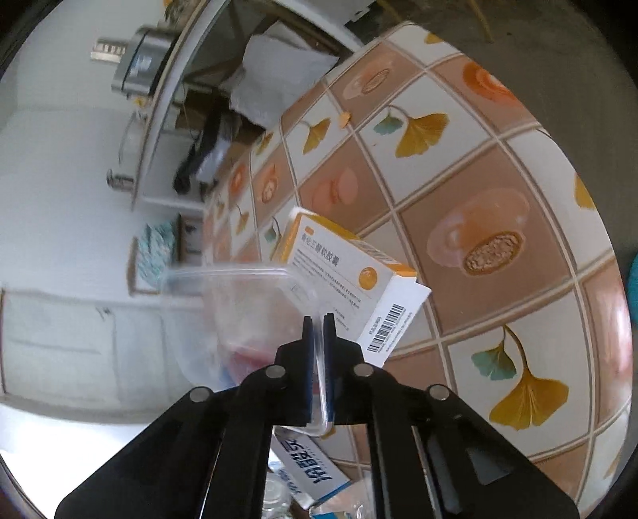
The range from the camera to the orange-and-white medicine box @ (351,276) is 157 mm.
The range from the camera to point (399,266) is 151 mm.
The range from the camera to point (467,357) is 118 mm.
